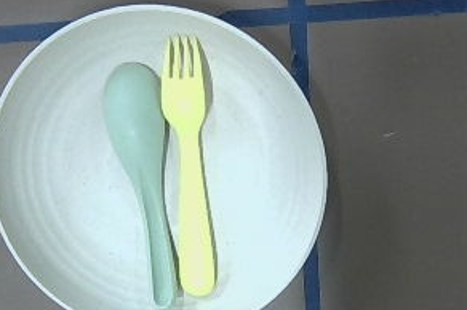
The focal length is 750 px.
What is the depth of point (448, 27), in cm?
43.2
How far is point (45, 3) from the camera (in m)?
0.433
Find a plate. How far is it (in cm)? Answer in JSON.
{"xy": [63, 200], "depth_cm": 45.8}
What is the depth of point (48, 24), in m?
0.437
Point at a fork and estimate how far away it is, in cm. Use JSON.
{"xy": [184, 107], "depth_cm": 43.2}
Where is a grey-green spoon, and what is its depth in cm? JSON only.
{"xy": [135, 120], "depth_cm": 43.2}
